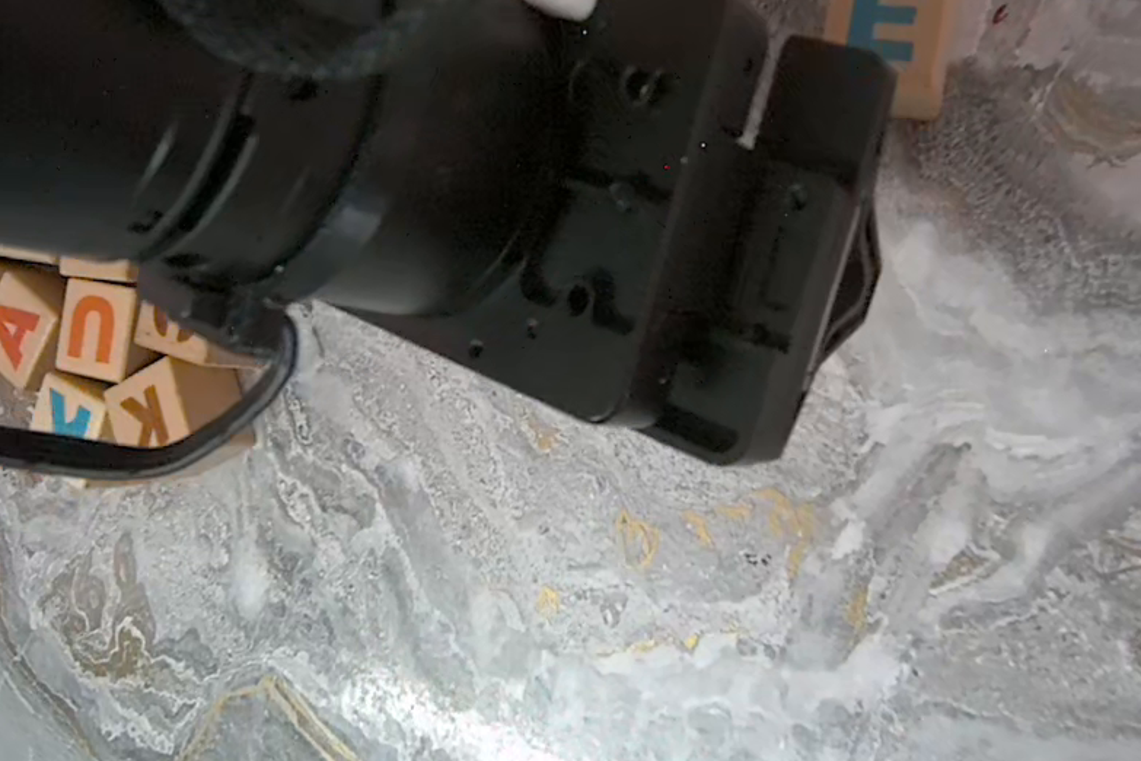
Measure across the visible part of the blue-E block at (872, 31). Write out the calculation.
True span ≈ 3.1 cm
Opposite edges: (824, 23), (953, 46)
Span in the image = √((953 - 824)² + (46 - 23)²) = 131 px
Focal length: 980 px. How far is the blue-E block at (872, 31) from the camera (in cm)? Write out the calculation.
Distance = focal length · true span / span in the image = 980 · 3.1 / 131 = 23.2 cm
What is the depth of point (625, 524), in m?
0.292
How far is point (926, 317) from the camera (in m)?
0.265
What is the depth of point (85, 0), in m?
0.097
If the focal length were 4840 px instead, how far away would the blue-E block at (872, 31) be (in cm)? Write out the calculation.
Distance = focal length · true span / span in the image = 4840 · 3.1 / 131 = 114.5 cm
